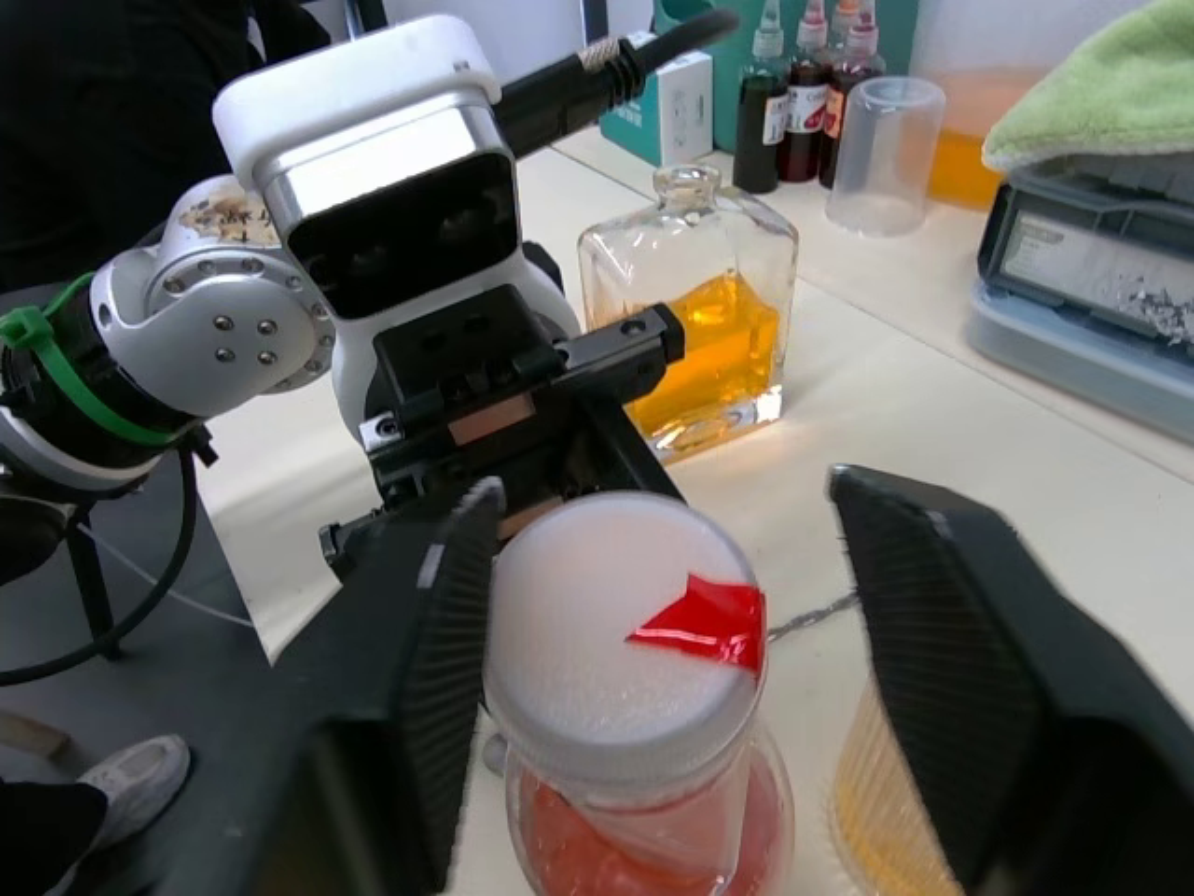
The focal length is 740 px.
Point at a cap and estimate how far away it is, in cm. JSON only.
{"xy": [624, 626], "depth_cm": 9.3}
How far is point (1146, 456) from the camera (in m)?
0.364
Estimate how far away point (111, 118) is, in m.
0.810
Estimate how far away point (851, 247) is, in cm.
52.4
